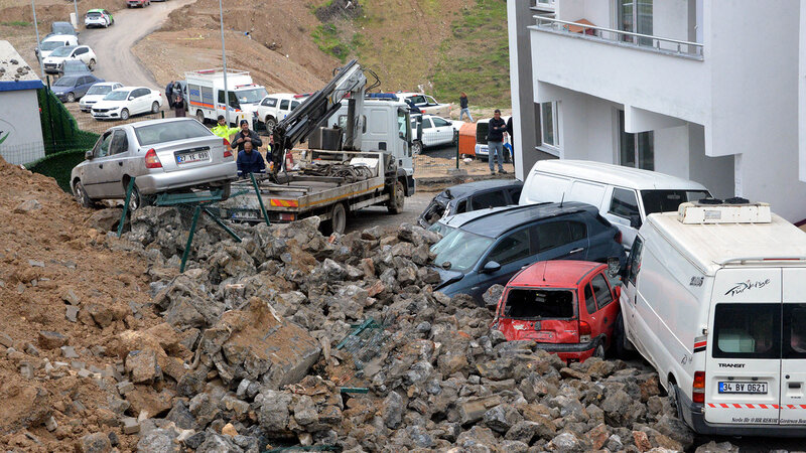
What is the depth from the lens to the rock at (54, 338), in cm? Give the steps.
Edges: (38, 338), (67, 341)
Physical size across the line of sight ~ 31.1 cm
Size in the image = sqrt((67 - 38)**2 + (341 - 338)**2) = 29 px
Focal length ~ 910 px
Depth = focal length * physical size / size in the image = 910 * 31.1 / 29 = 975.9 cm
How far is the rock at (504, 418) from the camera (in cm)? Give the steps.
Edges: (488, 427), (514, 406)
Physical size across the line of sight ~ 32.4 cm
Size in the image = sqrt((514 - 488)**2 + (427 - 406)**2) = 33 px
Depth = focal length * physical size / size in the image = 910 * 32.4 / 33 = 893.5 cm
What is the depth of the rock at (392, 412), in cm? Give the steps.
Edges: (395, 391), (391, 429)
Physical size across the line of sight ~ 38.5 cm
Size in the image = sqrt((395 - 391)**2 + (429 - 391)**2) = 38 px
Depth = focal length * physical size / size in the image = 910 * 38.5 / 38 = 922.0 cm
